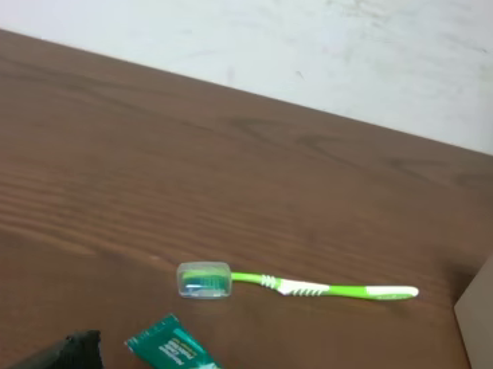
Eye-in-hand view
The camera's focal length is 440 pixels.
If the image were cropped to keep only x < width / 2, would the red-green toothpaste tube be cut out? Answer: no
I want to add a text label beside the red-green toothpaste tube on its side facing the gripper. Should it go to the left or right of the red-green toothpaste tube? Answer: right
